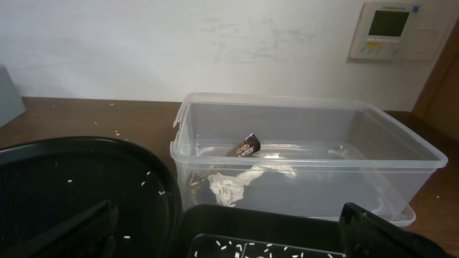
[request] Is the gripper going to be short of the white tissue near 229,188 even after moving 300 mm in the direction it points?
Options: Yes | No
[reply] No
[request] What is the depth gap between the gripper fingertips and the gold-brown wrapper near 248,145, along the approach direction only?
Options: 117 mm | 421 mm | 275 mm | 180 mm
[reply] 275 mm
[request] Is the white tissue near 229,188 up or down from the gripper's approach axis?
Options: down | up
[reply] down
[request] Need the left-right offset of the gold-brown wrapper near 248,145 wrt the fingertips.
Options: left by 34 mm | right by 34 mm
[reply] right by 34 mm
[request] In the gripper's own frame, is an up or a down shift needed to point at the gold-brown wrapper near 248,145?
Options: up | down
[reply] down
